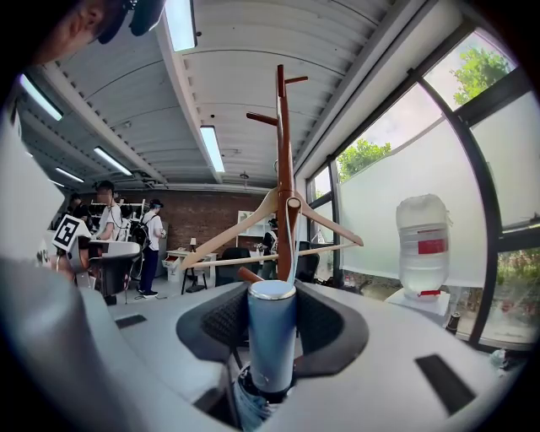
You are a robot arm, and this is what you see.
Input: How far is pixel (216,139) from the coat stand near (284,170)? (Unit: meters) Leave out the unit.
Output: 1.94
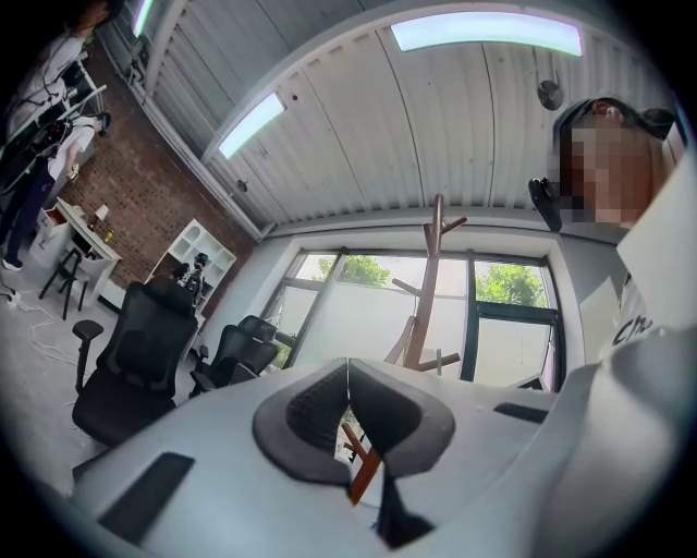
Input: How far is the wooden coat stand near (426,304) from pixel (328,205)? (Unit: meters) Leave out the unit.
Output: 2.30
